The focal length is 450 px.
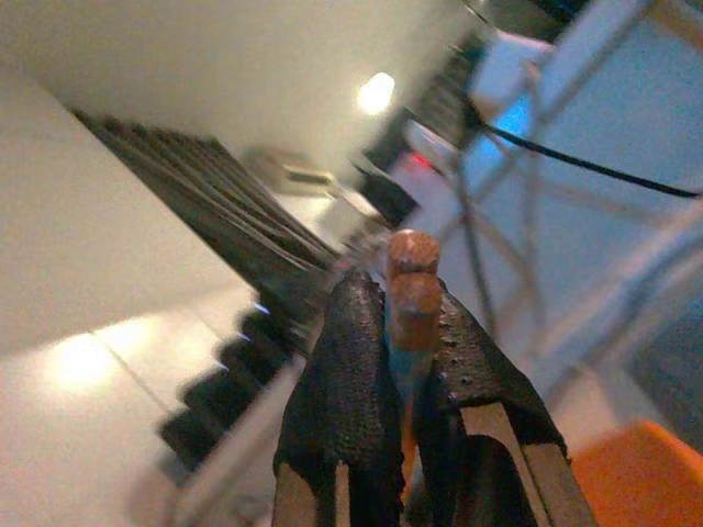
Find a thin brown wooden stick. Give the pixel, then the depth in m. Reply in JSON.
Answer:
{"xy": [411, 287], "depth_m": 0.063}

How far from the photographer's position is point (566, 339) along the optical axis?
0.472 metres

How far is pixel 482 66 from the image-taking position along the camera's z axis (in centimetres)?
44.4

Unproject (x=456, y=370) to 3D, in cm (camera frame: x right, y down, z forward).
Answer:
(1.5, 1.6, 6.5)

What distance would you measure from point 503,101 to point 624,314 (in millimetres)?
247

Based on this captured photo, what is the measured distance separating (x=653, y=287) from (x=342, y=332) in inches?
18.49

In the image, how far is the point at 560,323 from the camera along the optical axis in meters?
0.475

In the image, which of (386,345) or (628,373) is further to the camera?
(628,373)

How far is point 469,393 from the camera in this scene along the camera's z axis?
0.204 ft

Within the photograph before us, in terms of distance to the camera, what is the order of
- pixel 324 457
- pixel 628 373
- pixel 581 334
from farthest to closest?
1. pixel 581 334
2. pixel 628 373
3. pixel 324 457

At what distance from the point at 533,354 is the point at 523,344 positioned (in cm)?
1.5

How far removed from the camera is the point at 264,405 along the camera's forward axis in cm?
65.4

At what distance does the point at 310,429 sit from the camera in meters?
0.061

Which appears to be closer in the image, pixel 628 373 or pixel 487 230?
pixel 628 373

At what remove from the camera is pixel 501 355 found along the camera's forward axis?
0.234ft

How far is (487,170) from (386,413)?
0.439m

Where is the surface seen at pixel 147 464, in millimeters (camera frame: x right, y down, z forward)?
(-382, 369, 816)

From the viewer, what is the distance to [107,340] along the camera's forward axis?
96.7 cm
